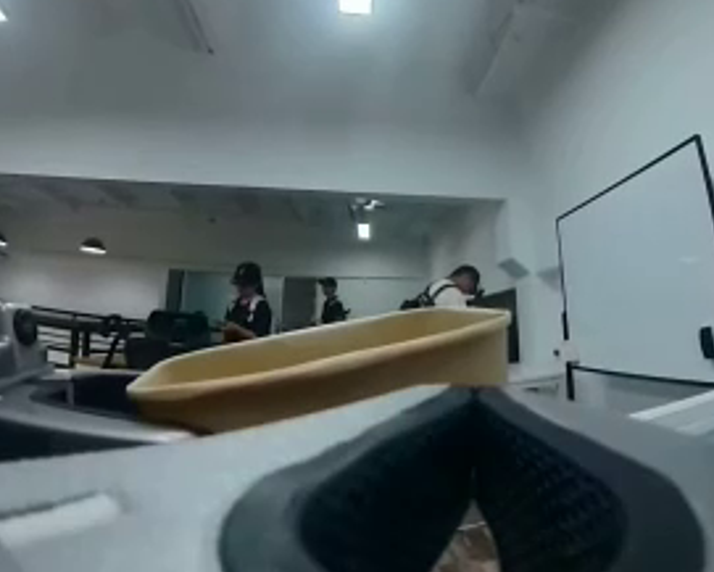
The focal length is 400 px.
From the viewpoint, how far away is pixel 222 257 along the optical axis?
6095 millimetres

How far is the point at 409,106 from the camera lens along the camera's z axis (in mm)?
3179

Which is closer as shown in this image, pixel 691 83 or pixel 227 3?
pixel 691 83

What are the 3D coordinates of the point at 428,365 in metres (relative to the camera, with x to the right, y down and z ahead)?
(0.026, 0.031, 0.153)

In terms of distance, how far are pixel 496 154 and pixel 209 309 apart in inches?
188.28

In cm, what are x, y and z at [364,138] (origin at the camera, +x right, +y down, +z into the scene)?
(2.9, -121.0, 318.6)

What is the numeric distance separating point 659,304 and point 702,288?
0.249 metres

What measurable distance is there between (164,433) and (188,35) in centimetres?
385.2

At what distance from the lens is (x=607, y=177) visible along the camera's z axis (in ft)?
6.128

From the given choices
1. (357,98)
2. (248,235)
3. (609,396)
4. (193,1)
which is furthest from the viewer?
(248,235)

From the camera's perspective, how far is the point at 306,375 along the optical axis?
142 millimetres

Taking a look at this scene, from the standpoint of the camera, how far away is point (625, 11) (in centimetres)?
146.8

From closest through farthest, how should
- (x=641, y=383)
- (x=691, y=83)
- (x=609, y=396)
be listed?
(x=691, y=83) < (x=641, y=383) < (x=609, y=396)

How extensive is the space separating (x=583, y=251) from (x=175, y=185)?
3171 millimetres

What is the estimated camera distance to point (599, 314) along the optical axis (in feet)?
5.830

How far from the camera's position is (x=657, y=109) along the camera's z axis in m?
1.374

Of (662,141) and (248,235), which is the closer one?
(662,141)

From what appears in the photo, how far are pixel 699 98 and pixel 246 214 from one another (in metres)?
5.685

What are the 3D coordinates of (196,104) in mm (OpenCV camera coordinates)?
(-1456, -1480, 3249)

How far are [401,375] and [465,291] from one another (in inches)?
105.31

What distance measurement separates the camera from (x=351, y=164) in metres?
3.182

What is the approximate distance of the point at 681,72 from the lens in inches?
46.04
